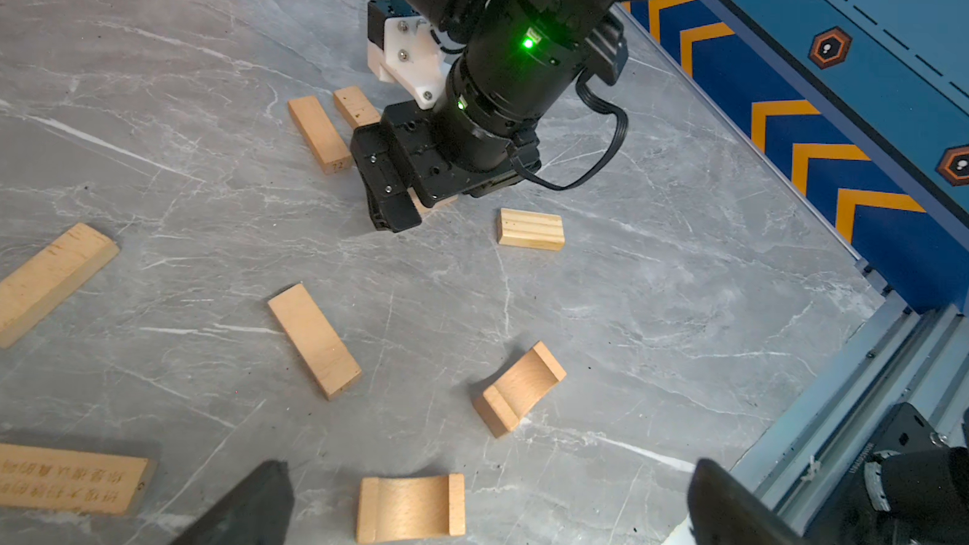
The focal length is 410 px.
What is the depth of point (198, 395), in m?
0.256
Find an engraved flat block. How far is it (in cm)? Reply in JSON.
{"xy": [51, 477], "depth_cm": 21.0}
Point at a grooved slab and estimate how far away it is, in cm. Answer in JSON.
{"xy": [531, 229], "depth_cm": 37.3}
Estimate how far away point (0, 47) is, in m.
0.337
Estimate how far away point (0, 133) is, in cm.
30.2
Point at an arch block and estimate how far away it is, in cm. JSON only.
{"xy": [410, 509], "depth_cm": 24.7}
